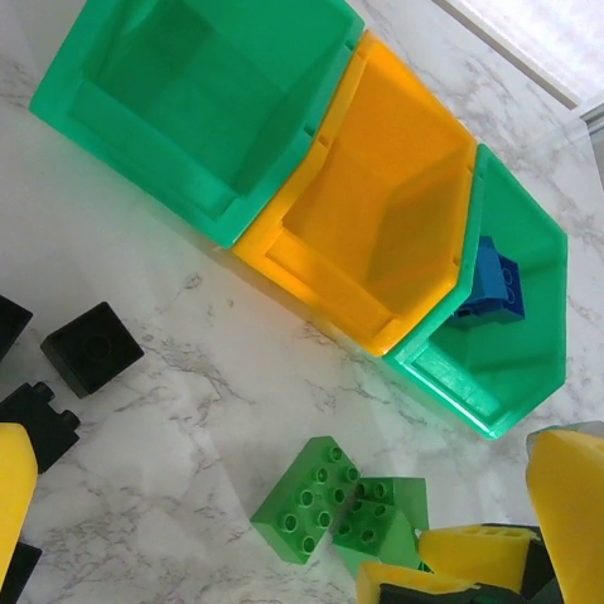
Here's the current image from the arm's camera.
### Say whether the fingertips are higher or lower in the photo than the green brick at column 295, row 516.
higher

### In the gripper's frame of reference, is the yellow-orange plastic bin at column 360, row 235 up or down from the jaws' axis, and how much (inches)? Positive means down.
+2.8

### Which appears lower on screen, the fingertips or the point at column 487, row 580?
the point at column 487, row 580

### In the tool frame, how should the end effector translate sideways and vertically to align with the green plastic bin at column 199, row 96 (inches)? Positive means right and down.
(-2.2, -1.1)

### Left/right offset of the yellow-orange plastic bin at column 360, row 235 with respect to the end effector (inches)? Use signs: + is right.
+2.3

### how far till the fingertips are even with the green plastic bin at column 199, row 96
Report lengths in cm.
28.3

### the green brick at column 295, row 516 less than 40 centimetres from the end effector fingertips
yes

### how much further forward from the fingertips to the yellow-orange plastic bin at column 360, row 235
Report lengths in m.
0.285

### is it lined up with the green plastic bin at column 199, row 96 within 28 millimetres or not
no

